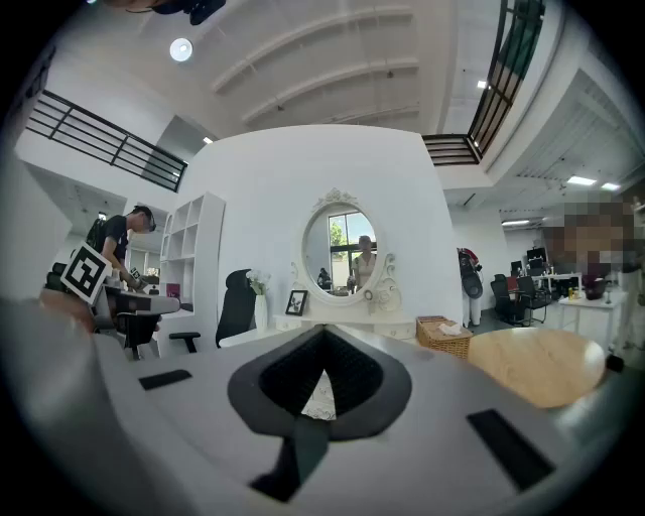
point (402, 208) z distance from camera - 80.8 centimeters
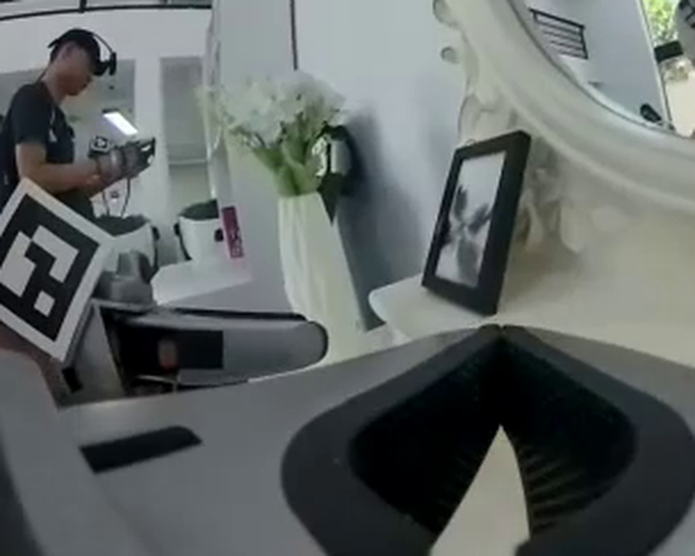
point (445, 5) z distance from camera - 29.3 centimeters
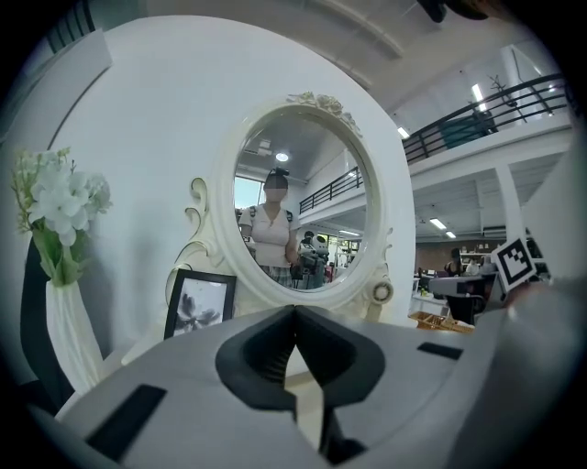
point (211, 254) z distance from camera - 24.9 centimeters
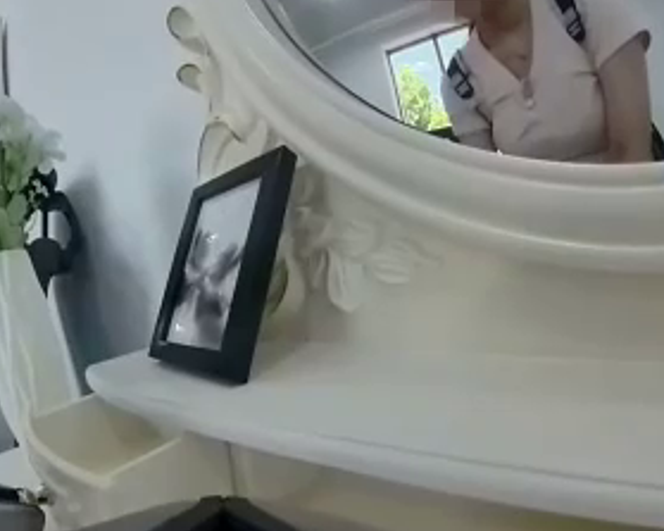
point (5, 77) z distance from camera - 82.0 centimeters
